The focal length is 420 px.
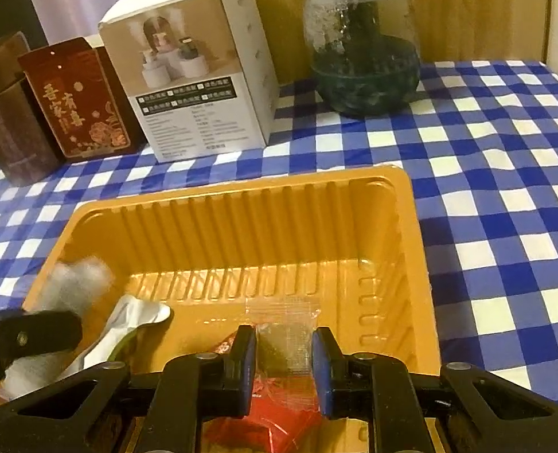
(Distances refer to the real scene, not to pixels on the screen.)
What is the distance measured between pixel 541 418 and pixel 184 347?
269 mm

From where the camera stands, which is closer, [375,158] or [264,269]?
[264,269]

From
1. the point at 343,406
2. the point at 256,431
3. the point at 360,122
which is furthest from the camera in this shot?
the point at 360,122

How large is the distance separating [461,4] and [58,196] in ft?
1.86

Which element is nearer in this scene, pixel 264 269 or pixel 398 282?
pixel 398 282

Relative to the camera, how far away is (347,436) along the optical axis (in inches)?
8.87

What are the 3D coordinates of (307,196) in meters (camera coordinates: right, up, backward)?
(0.020, 0.021, -0.300)

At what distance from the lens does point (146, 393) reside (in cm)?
8.3

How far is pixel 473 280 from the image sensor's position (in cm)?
28.5

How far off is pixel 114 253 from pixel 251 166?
0.17 metres

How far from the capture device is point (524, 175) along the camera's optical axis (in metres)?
0.35

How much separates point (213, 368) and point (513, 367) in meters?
0.22

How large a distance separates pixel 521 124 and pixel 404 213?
260mm

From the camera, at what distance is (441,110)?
447 mm

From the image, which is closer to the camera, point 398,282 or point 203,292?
point 398,282

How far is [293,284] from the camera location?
12.48 inches

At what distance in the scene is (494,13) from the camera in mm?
468

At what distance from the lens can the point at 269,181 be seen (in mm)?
307

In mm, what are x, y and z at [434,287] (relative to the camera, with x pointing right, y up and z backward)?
(110, -43, -288)

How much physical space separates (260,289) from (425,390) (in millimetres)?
243

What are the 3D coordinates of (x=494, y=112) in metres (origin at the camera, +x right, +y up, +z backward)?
(0.240, 0.129, -0.427)

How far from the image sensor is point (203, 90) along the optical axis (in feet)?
1.36

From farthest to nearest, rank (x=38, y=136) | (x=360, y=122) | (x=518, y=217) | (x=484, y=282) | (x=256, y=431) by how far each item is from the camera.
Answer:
(x=38, y=136) → (x=360, y=122) → (x=518, y=217) → (x=484, y=282) → (x=256, y=431)
